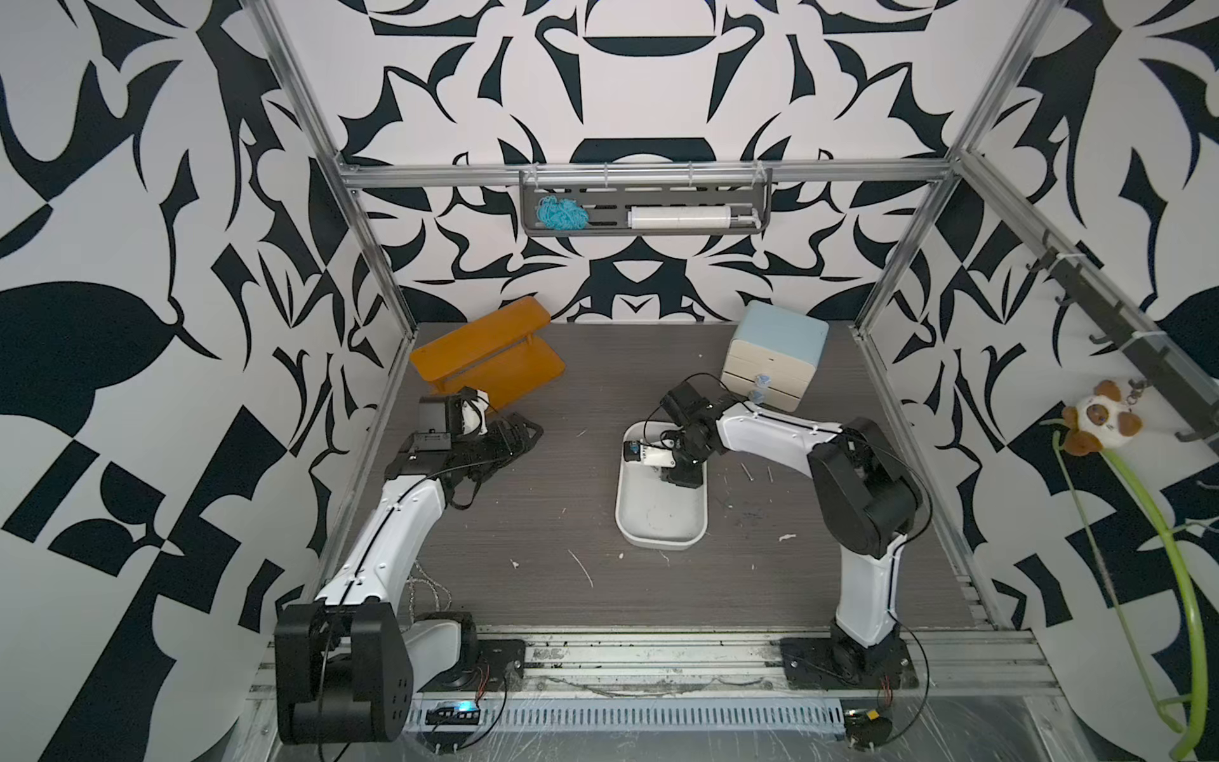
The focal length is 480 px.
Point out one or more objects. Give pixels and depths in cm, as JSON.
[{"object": "black hook rail", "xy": [1164, 379], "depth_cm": 55.2}, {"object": "teal scrunchie", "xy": [563, 214], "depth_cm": 91.9}, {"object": "plush toy animal", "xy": [1099, 420], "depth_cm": 61.1}, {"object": "white roll", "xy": [640, 217], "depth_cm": 91.6}, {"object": "small controller board", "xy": [467, 713], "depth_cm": 73.4}, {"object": "blue white drawer box", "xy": [772, 357], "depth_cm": 96.8}]
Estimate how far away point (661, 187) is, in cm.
94.7
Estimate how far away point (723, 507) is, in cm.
91.9
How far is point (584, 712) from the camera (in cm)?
71.4
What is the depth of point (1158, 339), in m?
0.59
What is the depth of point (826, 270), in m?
1.14
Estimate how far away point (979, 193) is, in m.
0.85
